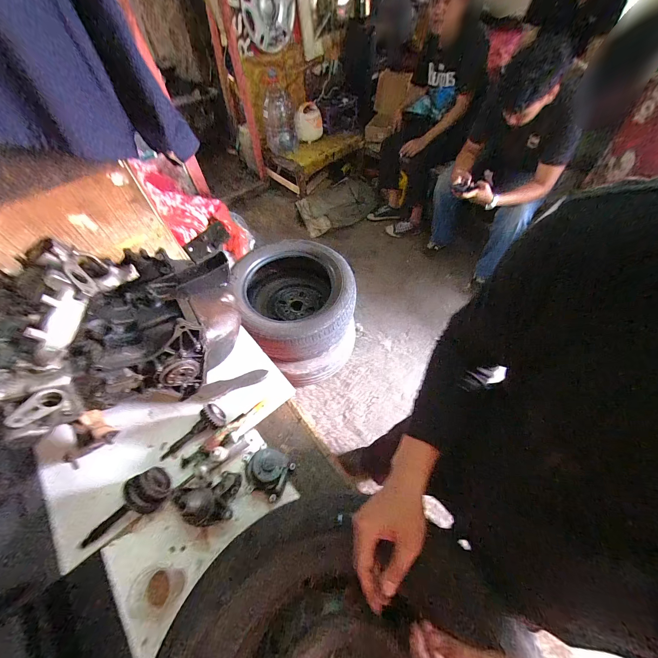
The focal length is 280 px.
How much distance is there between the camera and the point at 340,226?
2.063m

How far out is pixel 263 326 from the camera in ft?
3.425

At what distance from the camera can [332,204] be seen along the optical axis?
1993 mm

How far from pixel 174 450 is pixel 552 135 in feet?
6.204

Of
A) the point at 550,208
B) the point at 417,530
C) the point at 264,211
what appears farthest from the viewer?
the point at 264,211

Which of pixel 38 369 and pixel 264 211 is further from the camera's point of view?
pixel 264 211

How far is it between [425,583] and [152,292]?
2.431 feet

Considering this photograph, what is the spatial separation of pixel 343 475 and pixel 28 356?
0.631 m

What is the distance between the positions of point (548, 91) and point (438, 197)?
3.109ft

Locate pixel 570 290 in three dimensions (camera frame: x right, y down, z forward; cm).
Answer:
(32.7, -5.2, 37.8)

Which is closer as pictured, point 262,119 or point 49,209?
point 49,209

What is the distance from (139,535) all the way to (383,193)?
2.182 m

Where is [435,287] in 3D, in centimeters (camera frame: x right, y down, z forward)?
(66.7, -25.9, 175.8)

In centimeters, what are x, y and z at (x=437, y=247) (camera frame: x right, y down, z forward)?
(76.8, -58.1, 198.4)

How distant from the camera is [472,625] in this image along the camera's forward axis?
381 millimetres

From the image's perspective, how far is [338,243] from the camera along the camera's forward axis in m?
2.087

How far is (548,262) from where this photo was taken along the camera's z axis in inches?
14.95

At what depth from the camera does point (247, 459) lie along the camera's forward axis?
616 mm

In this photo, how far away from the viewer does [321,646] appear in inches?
15.98

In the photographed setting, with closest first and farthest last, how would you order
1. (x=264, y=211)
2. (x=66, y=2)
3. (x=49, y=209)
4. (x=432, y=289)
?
1. (x=66, y=2)
2. (x=49, y=209)
3. (x=432, y=289)
4. (x=264, y=211)

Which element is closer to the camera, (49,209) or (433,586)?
(433,586)

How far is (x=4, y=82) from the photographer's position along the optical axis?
1.568ft

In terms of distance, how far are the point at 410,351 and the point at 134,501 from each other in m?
1.311
